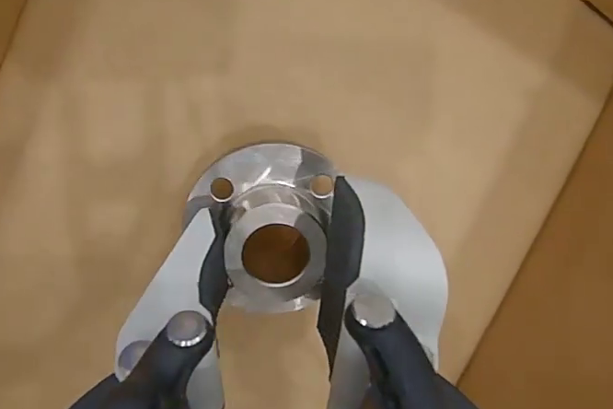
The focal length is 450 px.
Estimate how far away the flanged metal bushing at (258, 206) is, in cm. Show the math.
Physical span ≈ 5.4 cm
Endpoints: (245, 309), (267, 143)
Span in the image = sqrt((267 - 245)^2 + (309 - 143)^2) = 167 px
Distance from the camera = focal length * physical span / span in the image = 450 * 5.4 / 167 = 14.6 cm
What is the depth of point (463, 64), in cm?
15.4
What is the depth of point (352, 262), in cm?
9.7
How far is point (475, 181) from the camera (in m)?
0.163
